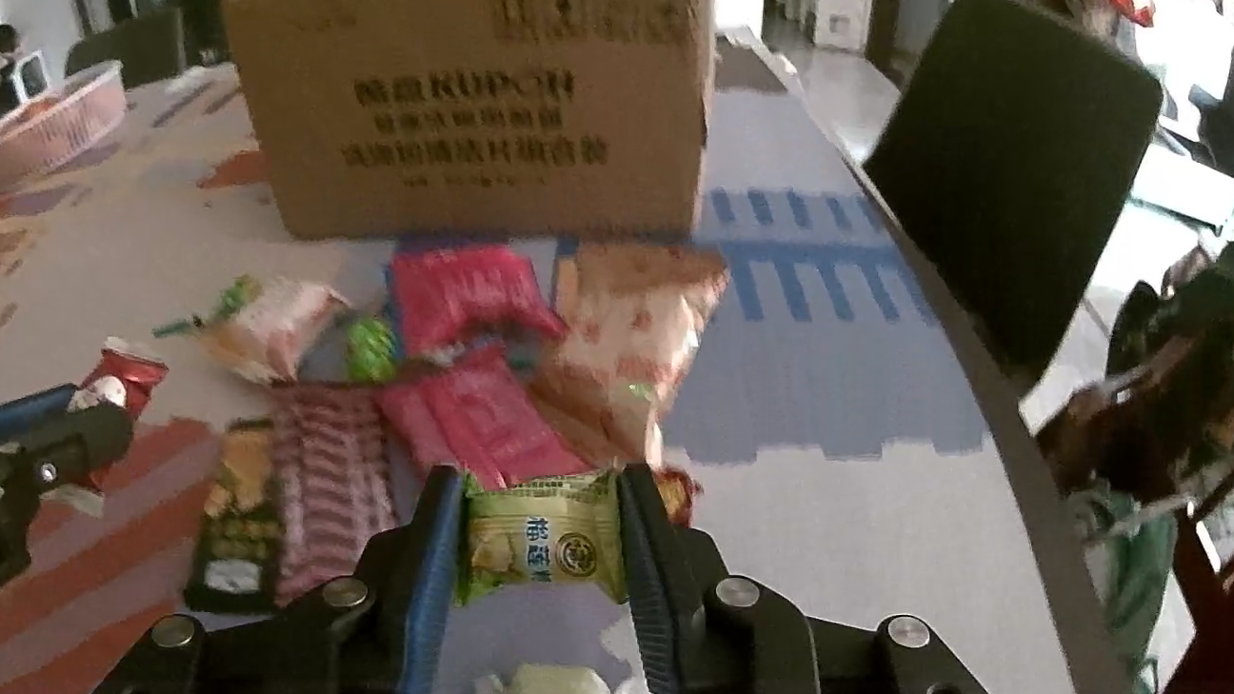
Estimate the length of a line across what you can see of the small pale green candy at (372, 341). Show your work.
True size ≈ 2.6 cm
Endpoints: (372, 317), (372, 382)
Apparent size = 382 − 317 = 65 px
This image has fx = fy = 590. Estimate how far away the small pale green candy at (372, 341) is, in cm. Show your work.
Depth = focal length × true size ÷ apparent size = 590 × 2.6 ÷ 65 = 23.6 cm
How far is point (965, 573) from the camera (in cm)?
15.1
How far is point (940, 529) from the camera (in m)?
0.17
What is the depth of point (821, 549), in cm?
17.0
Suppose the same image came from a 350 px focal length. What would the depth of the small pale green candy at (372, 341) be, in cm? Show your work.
Depth = focal length × true size ÷ apparent size = 350 × 2.6 ÷ 65 = 14.0 cm
